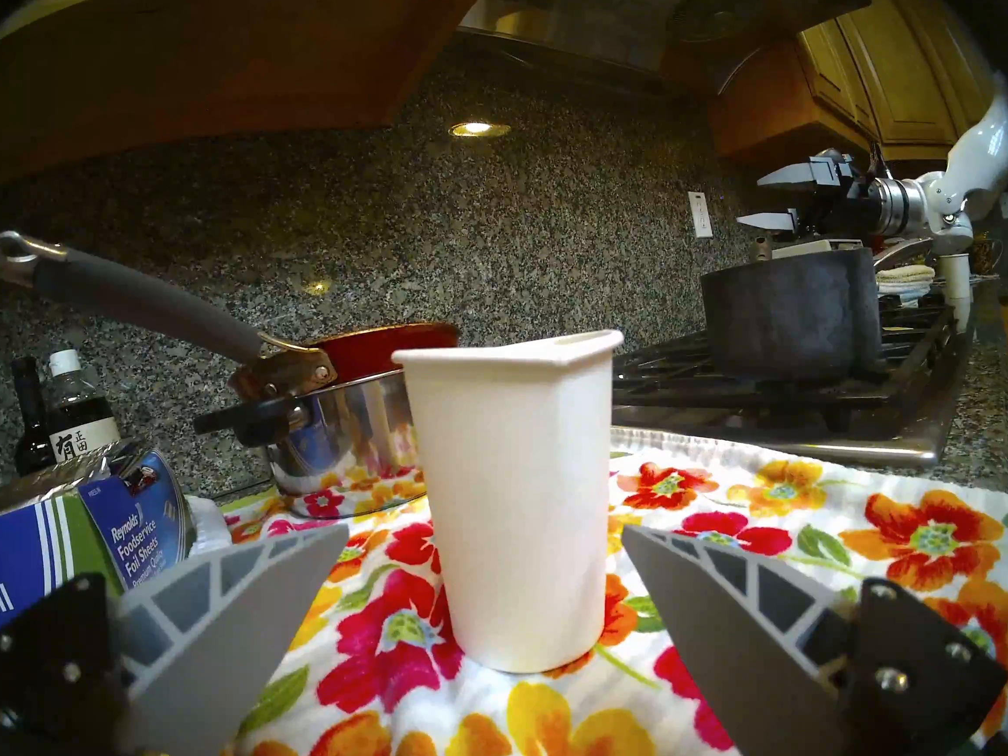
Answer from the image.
Which side edge of the image, left or right, would the pot at (796, 317) reach if pushed sideways along the longest route out? -> Left.
To retreat from the pot at (796, 317), should a gripper at the image's centre head right or left in the picture? -> Left.
